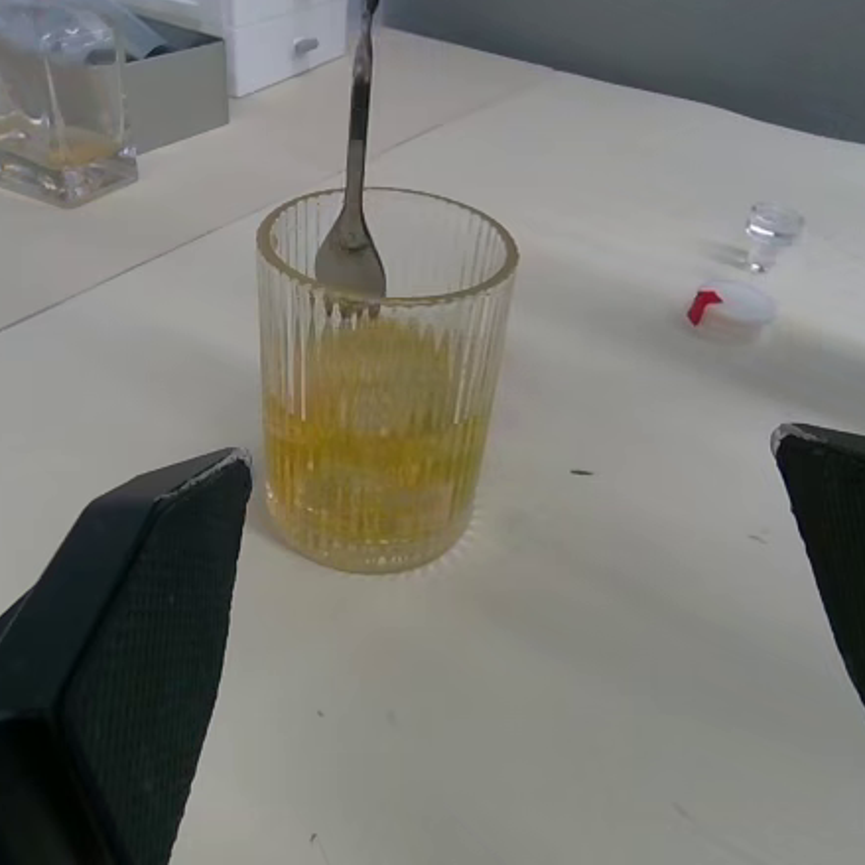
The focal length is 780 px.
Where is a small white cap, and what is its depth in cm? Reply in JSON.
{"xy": [733, 312], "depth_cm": 37.1}
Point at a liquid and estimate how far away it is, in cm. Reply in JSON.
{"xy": [375, 460], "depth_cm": 21.5}
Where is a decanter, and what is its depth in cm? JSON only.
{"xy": [24, 66], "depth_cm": 37.6}
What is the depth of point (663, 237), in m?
0.452
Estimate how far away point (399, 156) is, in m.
0.519
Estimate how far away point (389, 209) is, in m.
0.228
